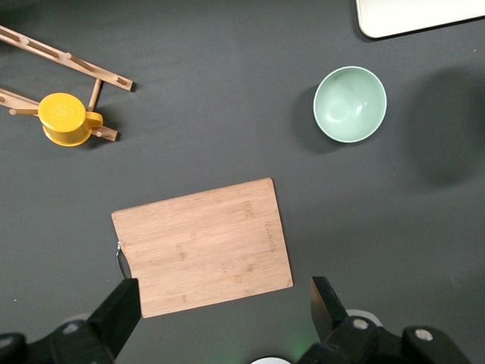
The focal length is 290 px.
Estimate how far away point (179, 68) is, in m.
0.559
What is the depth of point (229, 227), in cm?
60.0
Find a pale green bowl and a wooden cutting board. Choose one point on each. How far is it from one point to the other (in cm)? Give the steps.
Pale green bowl: at (349, 101), depth ≈ 56.9 cm
Wooden cutting board: at (209, 246), depth ≈ 60.6 cm
Difference across the image ≈ 40.0 cm
Depth difference = 60.6 - 56.9 = 3.7 cm
Total distance = √(difference across the image² + depth difference²) = √(40.0² + 3.7²) = 40.2 cm
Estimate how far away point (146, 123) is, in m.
0.574
